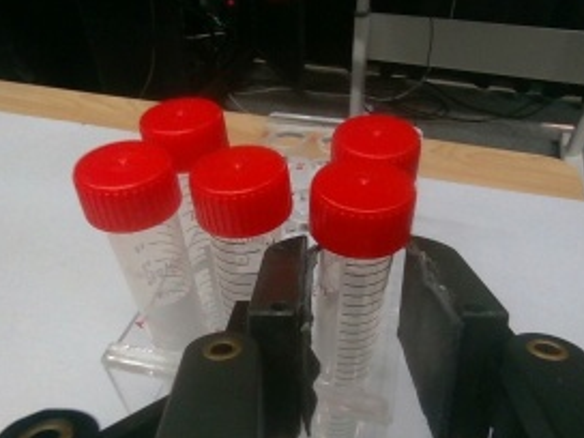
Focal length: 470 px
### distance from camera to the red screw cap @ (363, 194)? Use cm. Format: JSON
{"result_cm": 7.6}

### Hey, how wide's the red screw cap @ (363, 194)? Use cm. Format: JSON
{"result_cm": 1.7}

